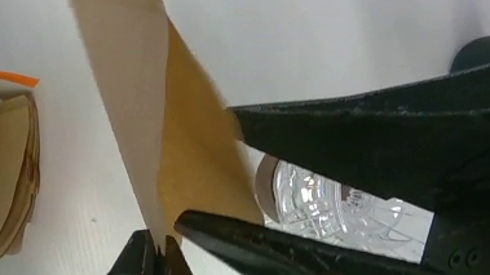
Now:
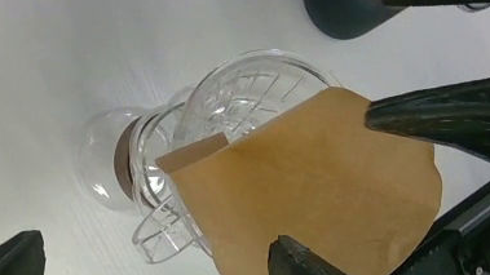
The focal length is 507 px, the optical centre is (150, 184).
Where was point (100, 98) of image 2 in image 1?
hidden
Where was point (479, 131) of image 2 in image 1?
moved
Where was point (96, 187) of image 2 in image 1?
hidden
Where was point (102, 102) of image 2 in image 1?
hidden
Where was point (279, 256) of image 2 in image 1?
on the gripper
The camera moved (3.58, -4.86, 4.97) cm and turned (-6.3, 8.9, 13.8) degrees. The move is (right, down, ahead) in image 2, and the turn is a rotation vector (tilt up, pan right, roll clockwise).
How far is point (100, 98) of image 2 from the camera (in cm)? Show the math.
Match in image 1: hidden, so can't triangulate
Depth ≈ 41.4 cm
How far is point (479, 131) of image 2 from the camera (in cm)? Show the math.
Match in image 1: it moved, so can't triangulate
Depth ≈ 14.5 cm
